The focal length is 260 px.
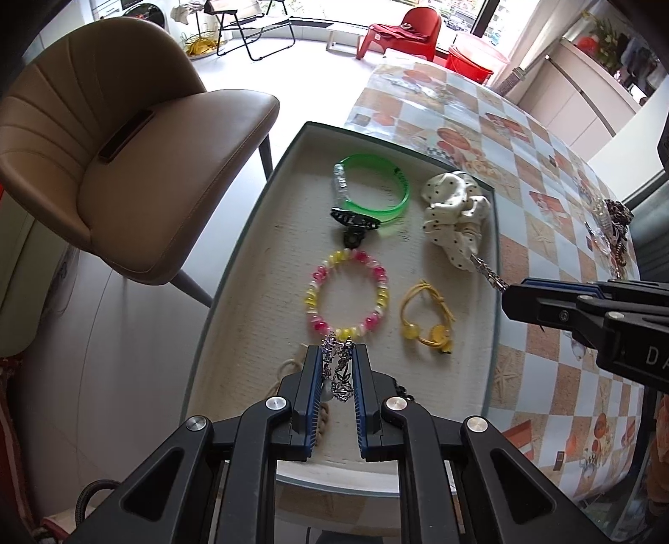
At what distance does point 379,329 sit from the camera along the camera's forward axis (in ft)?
0.648

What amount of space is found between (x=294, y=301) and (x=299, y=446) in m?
0.139

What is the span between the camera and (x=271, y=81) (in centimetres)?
118.8

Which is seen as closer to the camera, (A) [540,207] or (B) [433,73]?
(A) [540,207]

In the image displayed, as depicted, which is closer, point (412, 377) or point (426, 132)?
point (412, 377)

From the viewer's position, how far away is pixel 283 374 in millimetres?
175

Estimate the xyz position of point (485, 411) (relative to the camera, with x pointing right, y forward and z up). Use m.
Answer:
(0.118, 0.158, -0.107)

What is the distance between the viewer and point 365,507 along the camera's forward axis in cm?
14.5

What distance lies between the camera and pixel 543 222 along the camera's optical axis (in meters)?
0.280

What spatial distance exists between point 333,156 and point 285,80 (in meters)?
1.398

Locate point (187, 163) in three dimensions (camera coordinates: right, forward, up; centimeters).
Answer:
(-26.4, 39.0, 19.8)

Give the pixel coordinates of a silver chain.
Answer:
[338, 374]

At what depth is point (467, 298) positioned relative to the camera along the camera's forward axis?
0.217 m

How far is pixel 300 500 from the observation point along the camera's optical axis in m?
0.144

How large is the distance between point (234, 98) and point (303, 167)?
0.418 meters

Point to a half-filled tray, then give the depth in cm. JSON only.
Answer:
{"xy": [233, 267], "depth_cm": 17.5}

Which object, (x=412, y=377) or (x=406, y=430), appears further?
(x=412, y=377)

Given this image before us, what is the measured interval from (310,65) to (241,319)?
1753 mm

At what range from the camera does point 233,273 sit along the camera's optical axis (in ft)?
0.579
